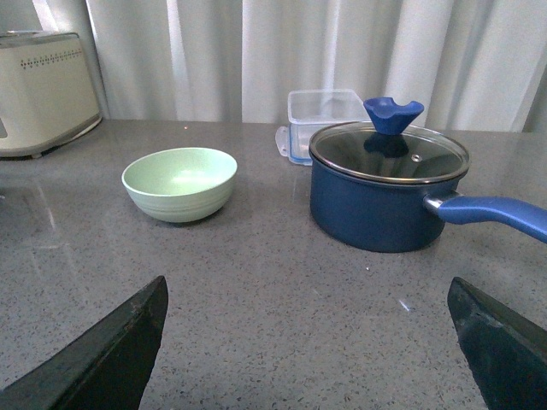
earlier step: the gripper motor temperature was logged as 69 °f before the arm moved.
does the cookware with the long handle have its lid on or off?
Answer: the lid is on.
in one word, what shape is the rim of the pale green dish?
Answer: round
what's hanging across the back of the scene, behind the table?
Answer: white curtains
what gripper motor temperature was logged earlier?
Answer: 69 °f
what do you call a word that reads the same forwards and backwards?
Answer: a palindrome
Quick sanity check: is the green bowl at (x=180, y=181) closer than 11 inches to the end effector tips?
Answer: nope
